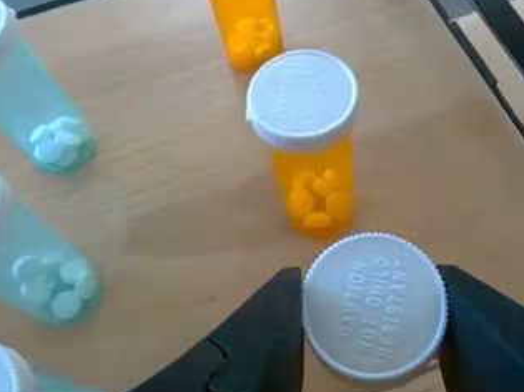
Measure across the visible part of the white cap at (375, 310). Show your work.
Real span ~ 2.6 cm
Edges: (375, 235), (375, 381)
Apparent span = 381 - 235 = 146 px
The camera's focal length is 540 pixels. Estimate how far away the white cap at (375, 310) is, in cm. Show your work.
Distance = focal length * real span / apparent span = 540 * 2.6 / 146 = 9.6 cm
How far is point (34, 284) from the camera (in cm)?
14.8
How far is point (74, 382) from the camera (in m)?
0.157
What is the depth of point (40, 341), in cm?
16.8
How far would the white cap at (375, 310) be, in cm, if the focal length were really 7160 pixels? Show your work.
Distance = focal length * real span / apparent span = 7160 * 2.6 / 146 = 127.5 cm
